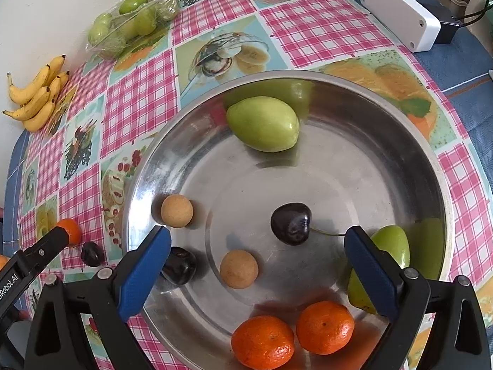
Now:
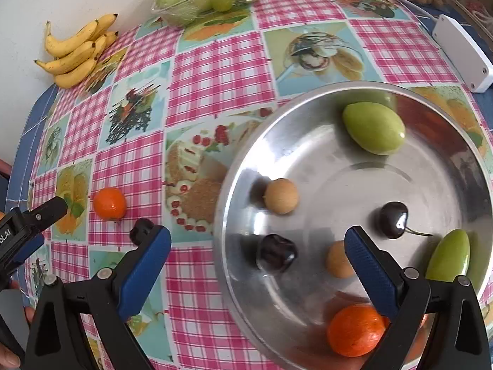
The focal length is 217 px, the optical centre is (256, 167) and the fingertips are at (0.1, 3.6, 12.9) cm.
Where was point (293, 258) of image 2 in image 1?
[190, 270]
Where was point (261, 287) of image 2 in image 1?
[173, 300]
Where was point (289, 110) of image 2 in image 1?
[171, 127]
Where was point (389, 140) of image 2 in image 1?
[272, 136]
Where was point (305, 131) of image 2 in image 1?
[197, 142]
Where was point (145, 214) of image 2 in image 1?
[93, 238]
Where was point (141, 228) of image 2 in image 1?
[90, 250]
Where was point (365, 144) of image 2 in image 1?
[253, 144]
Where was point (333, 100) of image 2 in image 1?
[218, 105]
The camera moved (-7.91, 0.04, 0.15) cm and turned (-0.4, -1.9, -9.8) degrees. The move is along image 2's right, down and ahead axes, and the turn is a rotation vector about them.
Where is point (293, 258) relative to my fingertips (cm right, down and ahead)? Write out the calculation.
Match in image 1: (190, 270)
Lens distortion: too large to triangulate
Depth by eye ≈ 13.4 cm
Right of the camera ≈ 2.5 cm
Down from the camera ≈ 6.1 cm
Offset = (right, down, depth) − fingertips = (2.5, 6.1, 13.4) − (0.1, 3.6, 12.9) = (2.4, 2.5, 0.5) cm
Between the fingers? no
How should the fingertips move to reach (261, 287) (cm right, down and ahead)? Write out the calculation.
Match in image 1: (173, 300)
Lens distortion: too large to triangulate
Depth by eye ≈ 14.0 cm
Right of the camera ≈ 0.4 cm
Down from the camera ≈ 8.7 cm
Offset = (right, down, depth) − fingertips = (0.4, 8.7, 14.0) − (0.1, 3.6, 12.9) = (0.3, 5.1, 1.1) cm
Between the fingers? no
